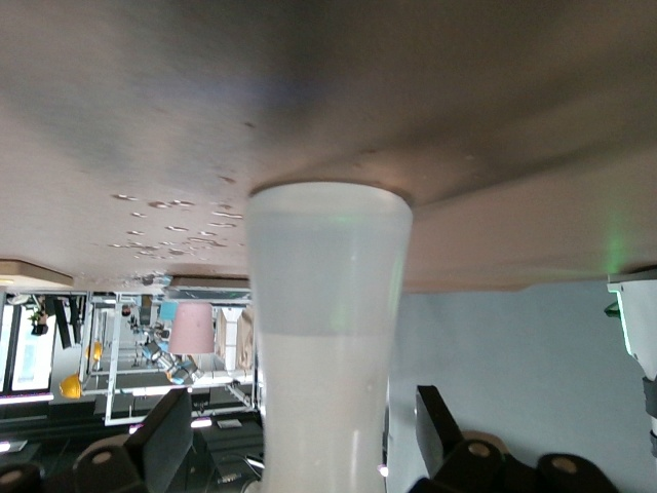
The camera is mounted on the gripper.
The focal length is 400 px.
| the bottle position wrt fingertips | Right: 0.4 inches, up: 1.6 inches, back: 0.8 inches |
